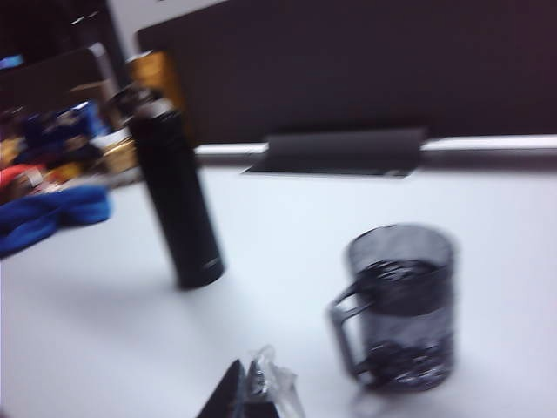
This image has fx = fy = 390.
Prompt: Judge whether the surface at x=302, y=309 lies more than 26 centimetres away from the camera. Answer yes or no.
Response: yes

Prompt: How much further from the camera does the surface at x=435, y=100 appear to be than the surface at x=535, y=19? Answer in a sentence.
Response: Along the optical axis, the surface at x=435, y=100 is offset behind the surface at x=535, y=19 by 13.2 centimetres.

Prompt: Any idea how far the surface at x=535, y=19 is from the surface at x=28, y=359? Answer in a sentence.
Response: The vector from the surface at x=535, y=19 to the surface at x=28, y=359 has a length of 76.4 centimetres.

Prompt: depth check: the surface at x=69, y=93 beyond the surface at x=402, y=300? Answer yes or no.
Response: yes

